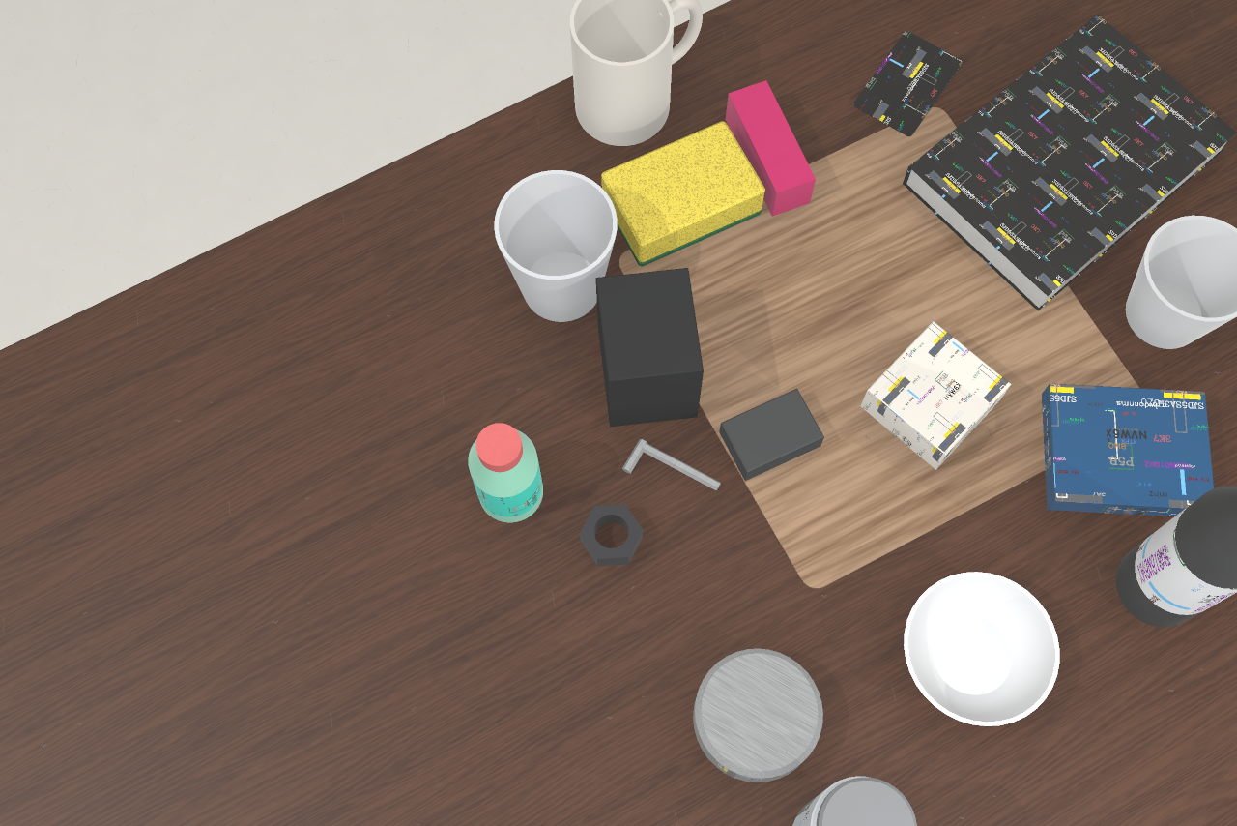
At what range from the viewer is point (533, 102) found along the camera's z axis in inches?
44.74

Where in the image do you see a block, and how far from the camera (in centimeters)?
(771, 434), 101.0 centimeters

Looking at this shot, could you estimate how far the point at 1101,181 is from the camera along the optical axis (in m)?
1.075

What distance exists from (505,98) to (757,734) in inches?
56.32

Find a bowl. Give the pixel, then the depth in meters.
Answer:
[981, 649], 0.976 meters

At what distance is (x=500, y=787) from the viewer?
94.9 cm

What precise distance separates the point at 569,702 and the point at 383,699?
0.128m

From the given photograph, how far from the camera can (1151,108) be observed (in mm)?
1097

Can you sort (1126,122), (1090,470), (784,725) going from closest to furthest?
(784,725) → (1090,470) → (1126,122)

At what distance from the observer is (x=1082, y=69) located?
1.110 metres

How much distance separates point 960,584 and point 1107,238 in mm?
295

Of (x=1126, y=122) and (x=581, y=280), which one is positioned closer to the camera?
(x=581, y=280)

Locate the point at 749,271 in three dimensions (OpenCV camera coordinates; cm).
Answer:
(10.0, -10.9, 108.1)

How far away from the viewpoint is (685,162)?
107.1 cm

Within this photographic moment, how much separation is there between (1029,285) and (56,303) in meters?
1.487

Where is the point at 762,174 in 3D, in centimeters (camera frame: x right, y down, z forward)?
(11.1, -18.3, 108.0)

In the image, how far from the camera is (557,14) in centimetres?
220.3

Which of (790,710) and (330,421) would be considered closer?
(790,710)

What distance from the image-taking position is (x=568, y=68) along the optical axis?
2169 mm
